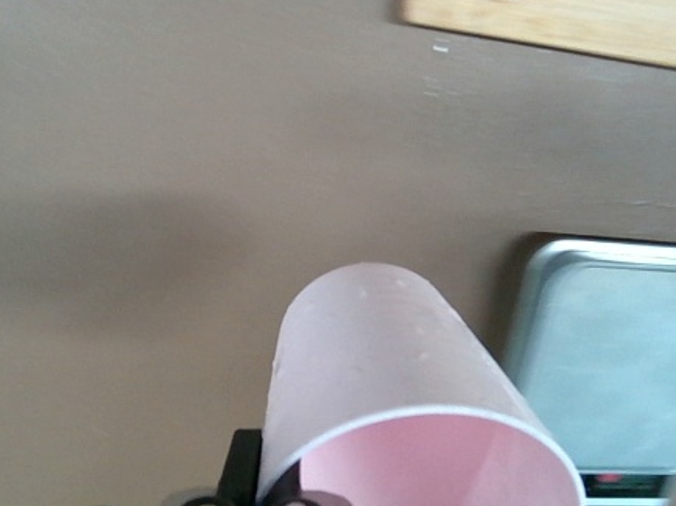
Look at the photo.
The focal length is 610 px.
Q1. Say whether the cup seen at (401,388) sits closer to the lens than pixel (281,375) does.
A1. yes

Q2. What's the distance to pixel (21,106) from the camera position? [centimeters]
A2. approx. 30.1 cm

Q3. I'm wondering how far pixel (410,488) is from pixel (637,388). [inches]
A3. approx. 10.1 in

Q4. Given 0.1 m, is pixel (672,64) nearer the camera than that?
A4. no

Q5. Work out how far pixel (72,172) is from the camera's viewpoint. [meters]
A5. approx. 0.316 m

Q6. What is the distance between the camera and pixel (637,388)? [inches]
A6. approx. 14.8 in

